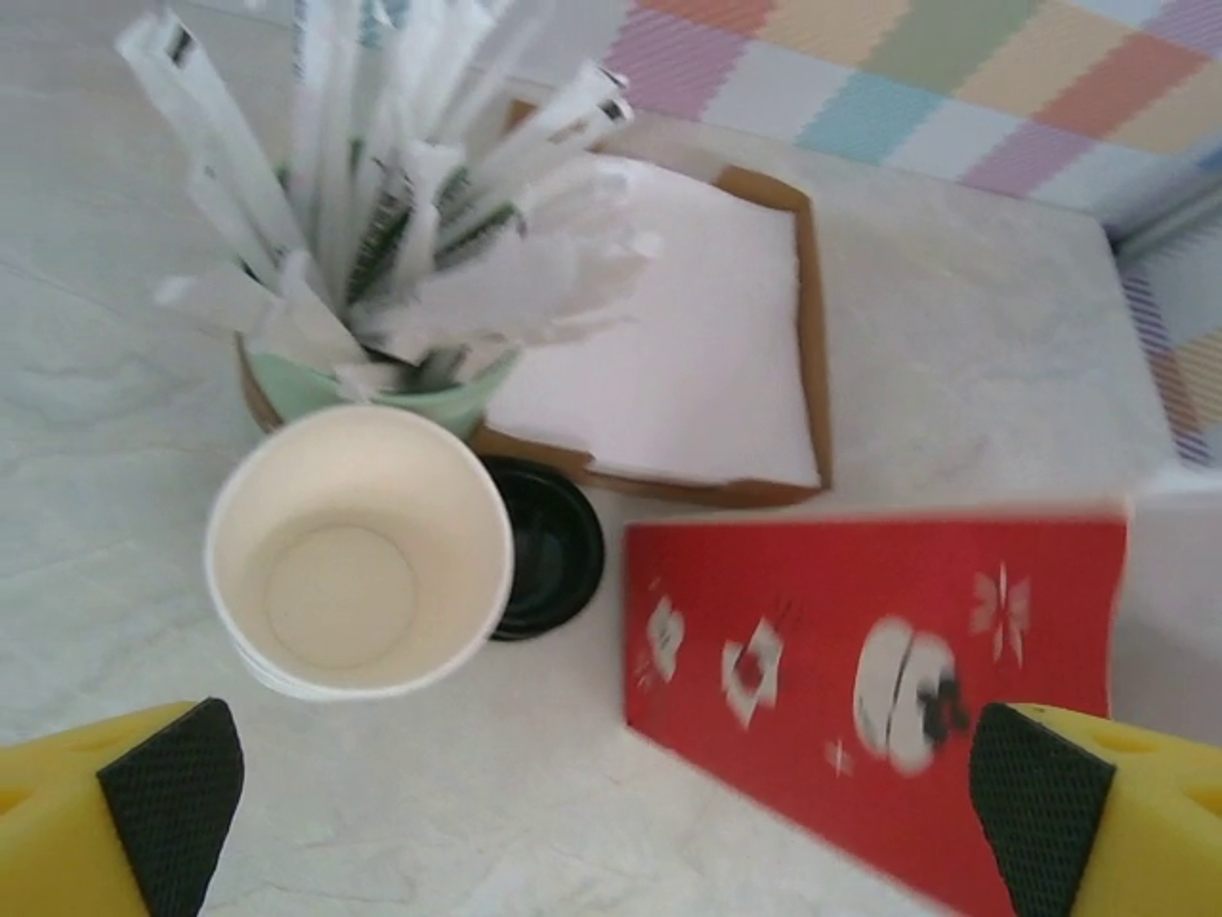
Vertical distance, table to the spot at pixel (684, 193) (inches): 1.7
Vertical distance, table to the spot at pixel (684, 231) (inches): 1.6
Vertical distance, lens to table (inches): 15.1
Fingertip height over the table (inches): 11.5
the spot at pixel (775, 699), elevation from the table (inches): 6.0
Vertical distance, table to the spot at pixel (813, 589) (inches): 7.2
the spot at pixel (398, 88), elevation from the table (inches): 7.6
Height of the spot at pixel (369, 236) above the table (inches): 5.5
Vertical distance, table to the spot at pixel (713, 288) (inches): 1.6
